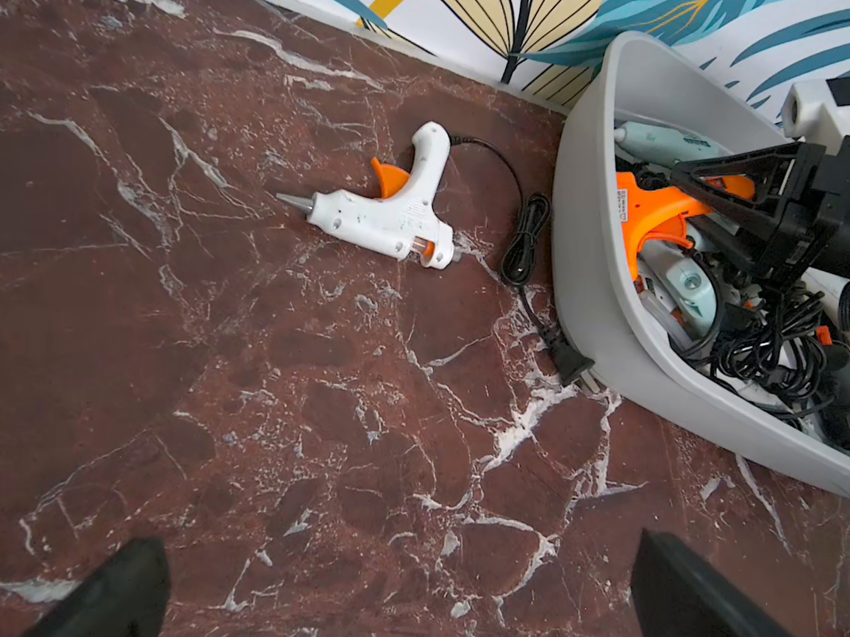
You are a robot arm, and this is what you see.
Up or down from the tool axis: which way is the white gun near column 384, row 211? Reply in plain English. To aim directly at the white gun near column 384, row 211, the end effector must shift, in its own frame, down.
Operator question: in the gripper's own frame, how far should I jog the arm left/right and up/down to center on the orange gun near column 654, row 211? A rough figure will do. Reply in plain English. To line the gripper up with the orange gun near column 654, row 211 in its own frame, it should move 20 cm to the right and 4 cm down.
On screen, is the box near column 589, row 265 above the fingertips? Yes.
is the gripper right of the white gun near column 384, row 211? Yes
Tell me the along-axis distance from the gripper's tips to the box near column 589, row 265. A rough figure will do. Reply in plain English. 25 cm in the pointing direction.
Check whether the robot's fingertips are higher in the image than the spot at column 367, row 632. Yes.
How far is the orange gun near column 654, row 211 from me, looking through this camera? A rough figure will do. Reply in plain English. It's about 39 cm away.
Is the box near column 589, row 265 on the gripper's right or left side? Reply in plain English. right
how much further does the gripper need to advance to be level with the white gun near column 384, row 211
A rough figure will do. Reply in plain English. The white gun near column 384, row 211 is 25 cm ahead.
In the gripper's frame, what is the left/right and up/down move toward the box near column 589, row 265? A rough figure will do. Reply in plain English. The sideways and vertical offset from the gripper's axis to the box near column 589, row 265 is 13 cm to the right and 7 cm down.
